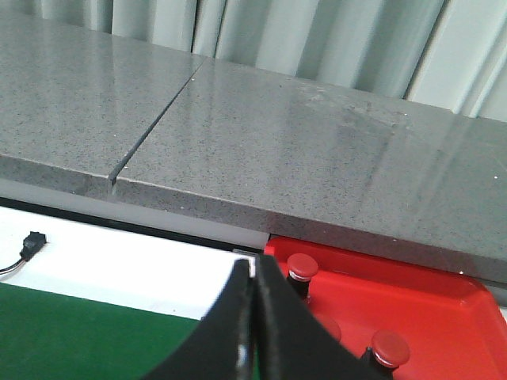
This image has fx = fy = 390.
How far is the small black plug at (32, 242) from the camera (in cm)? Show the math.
Actual span ≈ 3.8 cm
Endpoints: (21, 256), (41, 233)
Span in the image = √((41 − 21)² + (256 − 233)²) = 30 px
Depth = focal length × actual span / span in the image = 390 × 3.8 / 30 = 49.4 cm
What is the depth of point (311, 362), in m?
0.065
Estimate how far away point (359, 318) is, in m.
0.515
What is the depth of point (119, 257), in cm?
52.7
